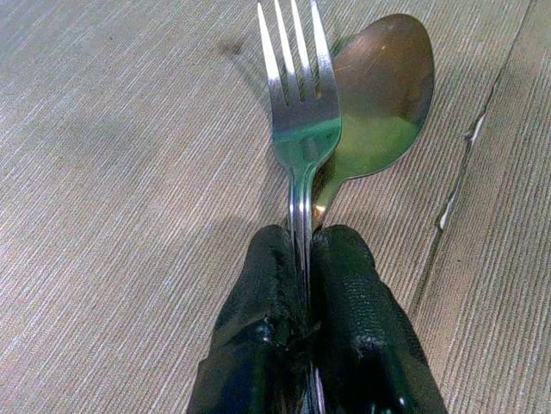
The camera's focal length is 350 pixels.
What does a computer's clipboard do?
It temporarily holds something you have copied or cut so you can paste it elsewhere.

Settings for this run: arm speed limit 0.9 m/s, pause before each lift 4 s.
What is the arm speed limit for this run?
The arm speed limit is 0.9 m/s.

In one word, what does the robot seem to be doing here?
Grasping

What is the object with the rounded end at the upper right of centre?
A spoon

Kindly provide the distance between the surface at (x=52, y=14) and the spoon seen at (x=382, y=95). Report lengths in cm. A rough figure will do.
18 centimeters.

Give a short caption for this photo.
Black gripper at a fork and spoon

